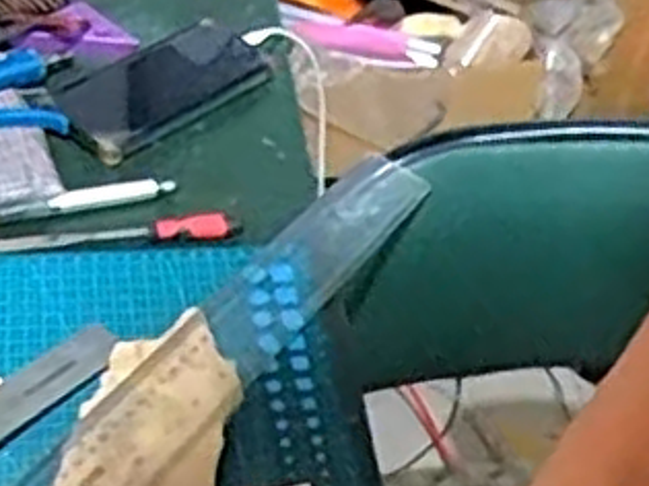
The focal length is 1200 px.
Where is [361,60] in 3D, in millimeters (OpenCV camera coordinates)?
(48, -239, 1570)

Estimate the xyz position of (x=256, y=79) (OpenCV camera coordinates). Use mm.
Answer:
(-50, -121, 879)

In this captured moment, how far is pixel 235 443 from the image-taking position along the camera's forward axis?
62.1cm

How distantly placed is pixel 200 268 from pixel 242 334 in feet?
0.203

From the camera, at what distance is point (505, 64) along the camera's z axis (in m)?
1.629

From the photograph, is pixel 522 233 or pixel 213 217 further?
pixel 522 233

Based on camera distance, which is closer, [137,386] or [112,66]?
[137,386]

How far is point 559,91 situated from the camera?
1.884m

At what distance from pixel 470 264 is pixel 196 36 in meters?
0.270

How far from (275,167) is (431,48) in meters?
0.844

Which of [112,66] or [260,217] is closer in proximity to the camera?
[260,217]

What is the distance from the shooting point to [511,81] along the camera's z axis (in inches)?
64.15

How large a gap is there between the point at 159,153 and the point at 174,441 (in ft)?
0.855

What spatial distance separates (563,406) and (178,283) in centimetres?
99.0

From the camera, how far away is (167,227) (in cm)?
73.9

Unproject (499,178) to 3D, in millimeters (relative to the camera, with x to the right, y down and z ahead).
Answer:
(124, -46, 858)

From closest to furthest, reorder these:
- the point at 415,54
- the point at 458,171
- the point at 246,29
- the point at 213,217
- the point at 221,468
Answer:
the point at 221,468, the point at 213,217, the point at 458,171, the point at 246,29, the point at 415,54

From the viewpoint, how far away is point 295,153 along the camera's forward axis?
32.29 inches

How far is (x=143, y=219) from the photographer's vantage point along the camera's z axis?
0.750m

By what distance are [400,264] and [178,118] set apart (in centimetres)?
18.6

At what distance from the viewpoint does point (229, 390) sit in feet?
2.082

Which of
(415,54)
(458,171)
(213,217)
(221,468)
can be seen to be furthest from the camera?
(415,54)

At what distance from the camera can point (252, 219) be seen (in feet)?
2.493
